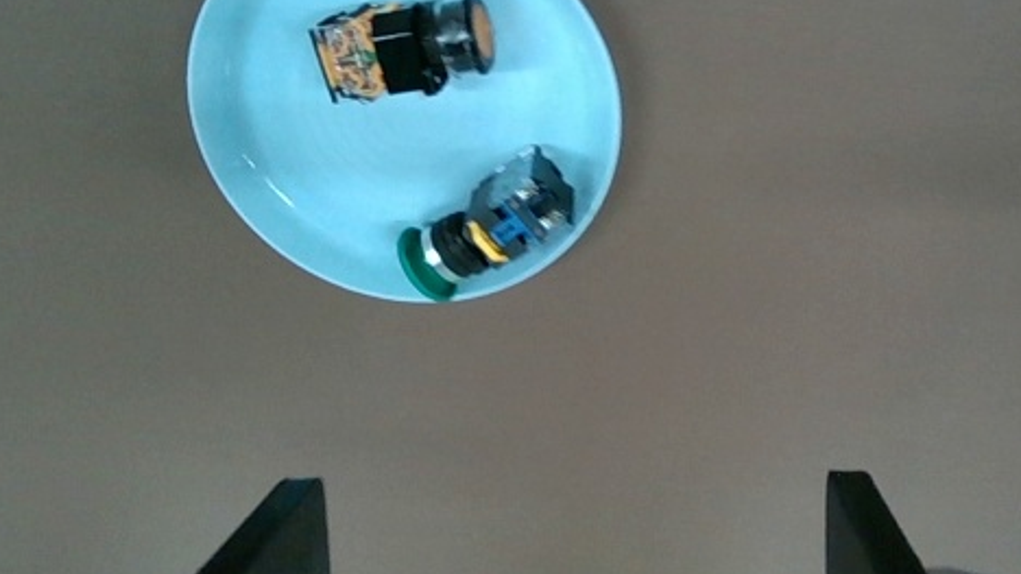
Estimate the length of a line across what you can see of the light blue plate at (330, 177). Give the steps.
True size ≈ 18.8 cm
Edges: (190, 100), (618, 100)
Apparent size = 618 - 190 = 428 px
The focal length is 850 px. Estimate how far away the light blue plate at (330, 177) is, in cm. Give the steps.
Distance from the camera = focal length × true size / apparent size = 850 × 18.8 / 428 = 37.3 cm
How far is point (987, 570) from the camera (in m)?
0.512
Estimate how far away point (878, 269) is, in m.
0.423
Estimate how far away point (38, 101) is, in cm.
38.2
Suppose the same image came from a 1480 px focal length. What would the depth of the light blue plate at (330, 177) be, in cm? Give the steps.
Distance from the camera = focal length × true size / apparent size = 1480 × 18.8 / 428 = 65.0 cm
